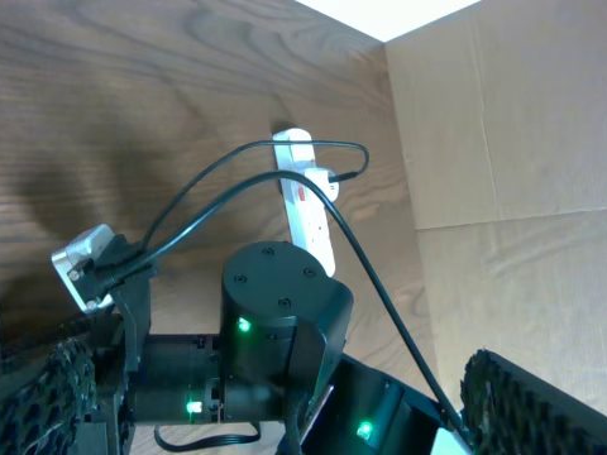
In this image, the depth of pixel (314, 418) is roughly twenty-four centimetres.
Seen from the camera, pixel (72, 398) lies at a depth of nine centimetres.
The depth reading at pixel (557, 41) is seventy-two centimetres.
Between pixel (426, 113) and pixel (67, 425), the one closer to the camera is pixel (67, 425).
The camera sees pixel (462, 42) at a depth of eighty centimetres.
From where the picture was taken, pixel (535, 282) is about seventy-nine centimetres away.
